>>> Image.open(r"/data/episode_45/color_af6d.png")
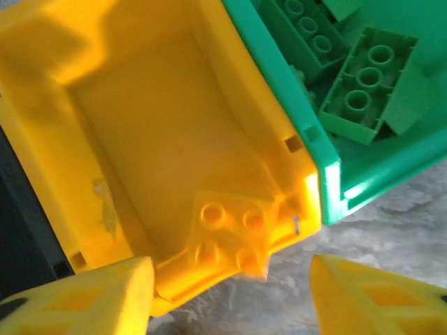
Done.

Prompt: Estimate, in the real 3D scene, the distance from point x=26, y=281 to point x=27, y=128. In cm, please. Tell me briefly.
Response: Close to 13.8 cm.

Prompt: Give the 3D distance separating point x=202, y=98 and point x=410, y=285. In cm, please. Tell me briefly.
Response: Close to 17.0 cm.

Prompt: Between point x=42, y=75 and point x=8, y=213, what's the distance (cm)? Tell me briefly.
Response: Looks like 11.2 cm.

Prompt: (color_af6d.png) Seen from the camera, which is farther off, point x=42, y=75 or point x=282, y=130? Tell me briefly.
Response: The farther one is point x=42, y=75.

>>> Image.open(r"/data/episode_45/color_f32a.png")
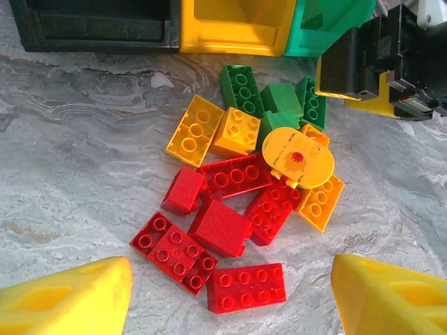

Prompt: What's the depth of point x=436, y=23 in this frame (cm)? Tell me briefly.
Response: Roughly 21.9 cm.

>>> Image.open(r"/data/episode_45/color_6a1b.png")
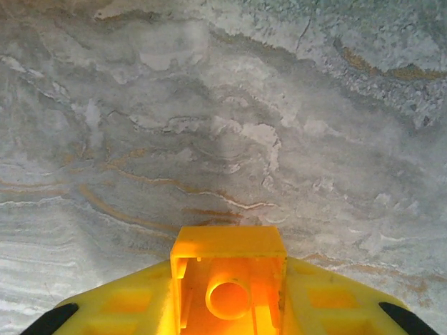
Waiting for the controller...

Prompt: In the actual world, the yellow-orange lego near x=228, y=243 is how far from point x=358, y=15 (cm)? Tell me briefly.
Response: Estimated: 8.5 cm.

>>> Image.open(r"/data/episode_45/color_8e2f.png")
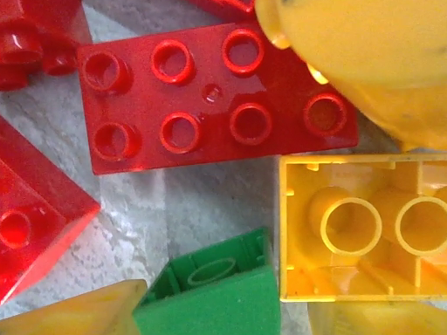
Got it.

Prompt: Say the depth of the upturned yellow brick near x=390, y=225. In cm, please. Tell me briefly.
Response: Maybe 7.9 cm.

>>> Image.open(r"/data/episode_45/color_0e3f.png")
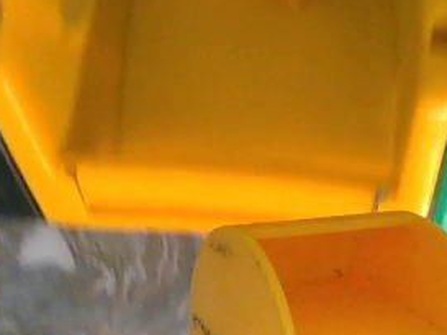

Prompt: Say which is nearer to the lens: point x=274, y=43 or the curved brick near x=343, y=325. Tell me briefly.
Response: Should be the curved brick near x=343, y=325.

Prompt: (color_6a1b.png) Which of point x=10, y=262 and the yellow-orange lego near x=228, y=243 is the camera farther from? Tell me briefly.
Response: Point x=10, y=262 is further away.

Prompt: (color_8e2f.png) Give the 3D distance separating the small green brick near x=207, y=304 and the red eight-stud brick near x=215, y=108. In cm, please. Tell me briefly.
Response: I'd say 4.4 cm.

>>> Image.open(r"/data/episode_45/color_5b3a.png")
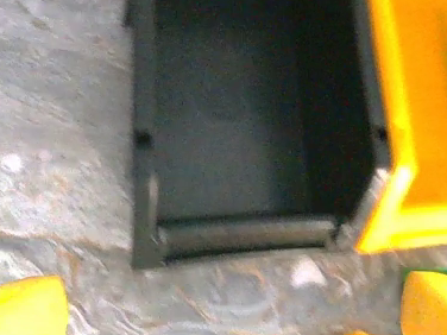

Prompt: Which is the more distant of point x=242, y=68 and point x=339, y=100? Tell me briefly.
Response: Looks like point x=242, y=68.

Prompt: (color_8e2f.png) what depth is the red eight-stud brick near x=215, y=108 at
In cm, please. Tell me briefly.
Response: It's roughly 8.0 cm from the lens.

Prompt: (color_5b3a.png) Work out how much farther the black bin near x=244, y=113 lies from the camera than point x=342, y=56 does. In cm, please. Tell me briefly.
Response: About 4.4 cm.

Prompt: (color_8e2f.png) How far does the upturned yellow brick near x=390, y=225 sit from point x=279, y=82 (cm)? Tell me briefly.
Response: 4.2 cm or so.

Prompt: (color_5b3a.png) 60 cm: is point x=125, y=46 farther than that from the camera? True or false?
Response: false

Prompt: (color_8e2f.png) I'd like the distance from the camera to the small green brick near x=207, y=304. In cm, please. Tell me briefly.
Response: That's 7.4 cm.

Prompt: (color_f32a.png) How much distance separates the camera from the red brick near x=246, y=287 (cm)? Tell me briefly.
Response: It's about 21.8 cm away.

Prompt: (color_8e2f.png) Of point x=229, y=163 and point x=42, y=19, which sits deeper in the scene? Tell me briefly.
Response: My answer is point x=229, y=163.

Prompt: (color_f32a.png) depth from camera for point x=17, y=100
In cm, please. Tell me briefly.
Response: About 21.3 cm.

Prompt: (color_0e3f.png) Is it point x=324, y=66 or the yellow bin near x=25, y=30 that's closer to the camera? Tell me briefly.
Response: The yellow bin near x=25, y=30, by the look of it.

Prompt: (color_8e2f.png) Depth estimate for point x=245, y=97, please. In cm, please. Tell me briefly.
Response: Close to 7.9 cm.

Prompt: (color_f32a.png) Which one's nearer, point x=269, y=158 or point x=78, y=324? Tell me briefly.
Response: Point x=78, y=324 is nearer.

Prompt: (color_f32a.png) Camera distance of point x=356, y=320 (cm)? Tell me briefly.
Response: 7.6 cm, roughly.

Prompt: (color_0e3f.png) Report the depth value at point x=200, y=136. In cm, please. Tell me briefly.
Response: 23.6 cm or so.

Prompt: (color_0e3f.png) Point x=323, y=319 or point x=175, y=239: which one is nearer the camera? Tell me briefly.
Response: point x=323, y=319

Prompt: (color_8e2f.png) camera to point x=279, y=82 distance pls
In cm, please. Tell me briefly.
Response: Close to 7.8 cm.

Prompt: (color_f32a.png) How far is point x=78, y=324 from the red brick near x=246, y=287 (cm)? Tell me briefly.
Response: I get 17.3 cm.

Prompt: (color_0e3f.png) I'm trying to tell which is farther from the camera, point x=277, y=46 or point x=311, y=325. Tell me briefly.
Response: Point x=277, y=46, I'd say.

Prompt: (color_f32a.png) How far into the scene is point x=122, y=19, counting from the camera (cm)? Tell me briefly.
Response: Somewhere near 22.1 cm.

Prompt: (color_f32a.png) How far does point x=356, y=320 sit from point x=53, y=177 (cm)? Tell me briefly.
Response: About 21.6 cm apart.

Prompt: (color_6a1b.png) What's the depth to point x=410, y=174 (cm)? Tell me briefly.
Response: 9.9 cm, roughly.

